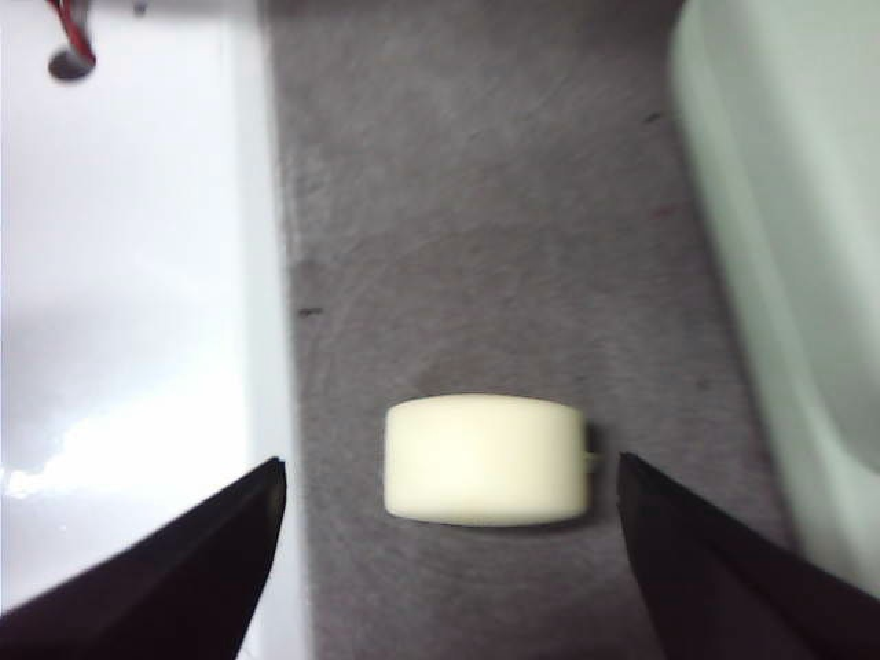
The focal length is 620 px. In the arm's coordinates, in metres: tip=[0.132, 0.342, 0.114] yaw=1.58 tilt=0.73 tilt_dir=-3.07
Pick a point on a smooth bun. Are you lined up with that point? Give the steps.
Smooth bun: pixel (484, 457)
Going straight down, the gripper lands at: (461, 498)
Gap right in the picture ≈ 0.007 m
Gap up in the picture ≈ 0.010 m
Picture right, in the arm's axes = (cos(yaw), sin(yaw)) = (cos(1.58), sin(1.58)) = (-0.009, 1.000)
Picture up, in the arm's axes = (-sin(yaw), cos(yaw)) = (-1.000, -0.009)
Move = gap right × picture right + gap up × picture up = 0.007 × (-0.009, 1.000) + 0.010 × (-1.000, -0.009) = (-0.010, 0.007) m
New position = tip + move = (0.132, 0.342) + (-0.010, 0.007) = (0.122, 0.349) m
Distance to move = √((-0.010)² + 0.007²) = 0.012 m
Lined up (within 0.02 m)? 0.012 < 0.02, so yes
